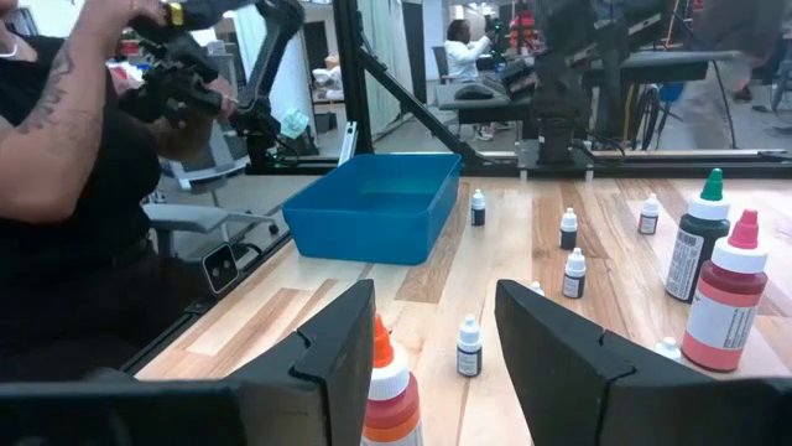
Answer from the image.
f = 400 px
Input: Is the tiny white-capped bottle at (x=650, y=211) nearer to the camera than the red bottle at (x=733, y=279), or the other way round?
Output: red bottle
